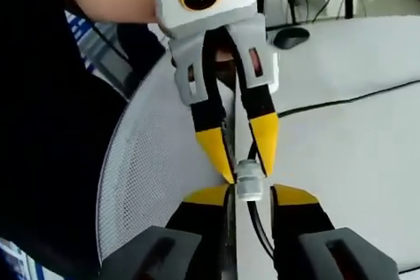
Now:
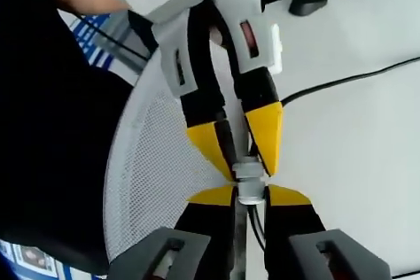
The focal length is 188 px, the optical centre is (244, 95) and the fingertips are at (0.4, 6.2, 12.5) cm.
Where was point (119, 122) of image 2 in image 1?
[116, 126]
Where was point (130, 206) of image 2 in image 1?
[123, 207]
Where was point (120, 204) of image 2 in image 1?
[115, 204]
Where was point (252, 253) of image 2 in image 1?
[242, 252]
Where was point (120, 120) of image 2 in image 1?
[118, 125]
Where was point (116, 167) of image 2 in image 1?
[111, 168]
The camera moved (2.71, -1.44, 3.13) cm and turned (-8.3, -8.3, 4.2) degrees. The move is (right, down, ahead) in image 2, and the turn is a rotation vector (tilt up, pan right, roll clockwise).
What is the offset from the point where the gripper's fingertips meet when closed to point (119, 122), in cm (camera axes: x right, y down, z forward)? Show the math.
In image 1: (116, 126)
Lens distortion: large, but it has little effect on this depth
With the camera's turn undone = (116, 126) rotated by (8.3, 8.3, -4.2) degrees = (155, 105)
Shift in x = 155 - 119 = 36 px
Pixels from centre = 155 - 244 = -89 px
Depth = (focal length * move right - pixels from centre * move ahead) / shift = (188 * 2.71 - (-89) * 3.13) / 36 = (509.48 - (-278.57)) / 36 = 788.05 / 36 = 21.9 cm
Right of the camera: about -17.5 cm
Down from the camera: about 3.8 cm
Offset = (right, down, depth) - fingertips = (-17.5, 3.8, 21.9) - (0.4, 6.2, 12.5) = (-17.9, -2.4, 9.4) cm
Is that point where the fingertips would close? no
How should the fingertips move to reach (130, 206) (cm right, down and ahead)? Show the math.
In image 1: (123, 207)
Lens distortion: too large to triangulate
Depth by eye: about 16.4 cm
Right of the camera: about -13.5 cm
Down from the camera: about 13.3 cm
Offset = (right, down, depth) - fingertips = (-13.5, 13.3, 16.4) - (0.4, 6.2, 12.5) = (-13.9, 7.1, 3.9) cm
Is that point where the fingertips would close? no
